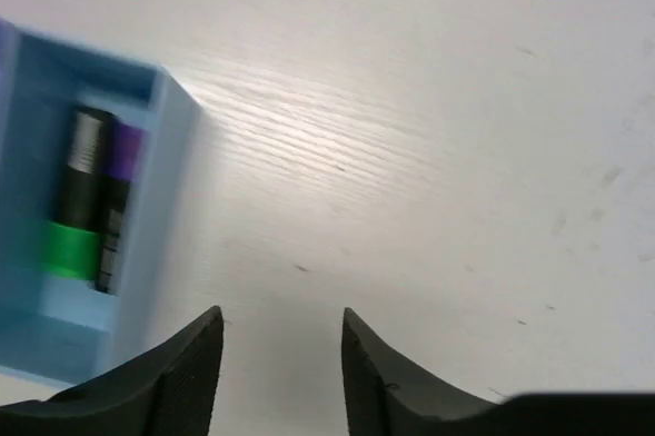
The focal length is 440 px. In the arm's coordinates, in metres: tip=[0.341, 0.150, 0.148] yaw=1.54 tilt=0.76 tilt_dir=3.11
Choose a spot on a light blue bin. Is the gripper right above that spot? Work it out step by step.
Light blue bin: at (161, 185)
Where the gripper would land: (289, 268)
Offset right in the picture ≈ -0.071 m
Offset up in the picture ≈ 0.050 m
Picture right, in the arm's axes = (cos(yaw), sin(yaw)) = (cos(1.54), sin(1.54)) = (0.031, 1.000)
Picture up, in the arm's axes = (-sin(yaw), cos(yaw)) = (-1.000, 0.031)
Move = offset right × picture right + offset up × picture up = -0.071 × (0.031, 1.000) + 0.050 × (-1.000, 0.031) = (-0.052, -0.069) m
Goal = tip + move = (0.341, 0.150) + (-0.052, -0.069) = (0.289, 0.081) m
Length of the move = √((-0.052)² + (-0.069)²) = 0.086 m
Lined up (within 0.02 m)? 0.086 ≥ 0.02, so no
